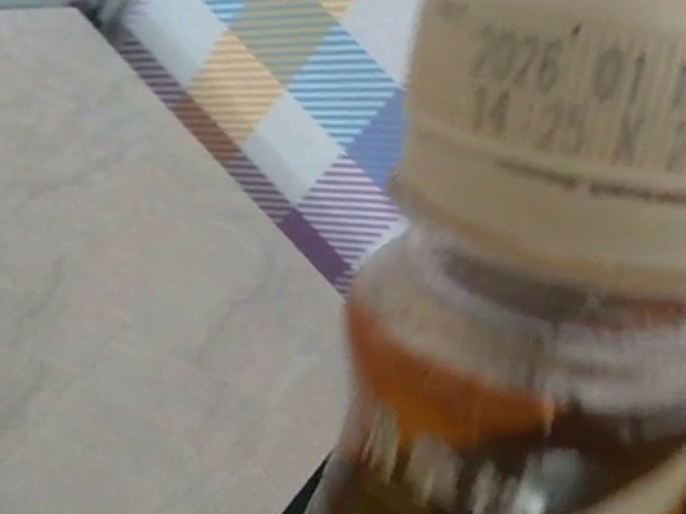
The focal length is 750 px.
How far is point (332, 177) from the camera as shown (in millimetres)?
779

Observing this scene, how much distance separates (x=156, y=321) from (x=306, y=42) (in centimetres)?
33.7

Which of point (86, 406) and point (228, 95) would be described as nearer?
point (86, 406)

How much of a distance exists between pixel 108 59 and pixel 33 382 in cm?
39.3

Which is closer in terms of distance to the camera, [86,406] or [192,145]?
[86,406]

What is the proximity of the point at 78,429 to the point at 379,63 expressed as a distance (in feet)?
1.448

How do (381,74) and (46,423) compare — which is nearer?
(46,423)

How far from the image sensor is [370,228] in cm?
77.8

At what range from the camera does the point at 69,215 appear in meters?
0.570

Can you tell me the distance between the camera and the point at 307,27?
74.1 centimetres

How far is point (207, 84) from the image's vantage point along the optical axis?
2.649 feet

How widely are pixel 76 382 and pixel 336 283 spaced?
1.117 ft

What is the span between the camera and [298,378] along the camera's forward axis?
61.3 cm

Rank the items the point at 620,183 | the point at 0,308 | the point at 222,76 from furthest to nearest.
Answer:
the point at 222,76, the point at 0,308, the point at 620,183

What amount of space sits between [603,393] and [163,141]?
687 mm

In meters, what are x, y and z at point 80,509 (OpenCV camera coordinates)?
(-0.153, 0.147, 0.423)

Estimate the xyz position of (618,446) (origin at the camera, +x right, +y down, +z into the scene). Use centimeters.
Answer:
(2.3, 1.6, 6.2)

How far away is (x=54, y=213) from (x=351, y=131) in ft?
1.019

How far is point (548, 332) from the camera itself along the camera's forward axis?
6.1 centimetres

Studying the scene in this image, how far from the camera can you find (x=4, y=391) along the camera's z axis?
0.442 meters

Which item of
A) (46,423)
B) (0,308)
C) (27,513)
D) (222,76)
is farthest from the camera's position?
(222,76)

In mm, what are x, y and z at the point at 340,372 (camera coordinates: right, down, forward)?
(-3, 102, 653)

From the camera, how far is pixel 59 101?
2.132 feet
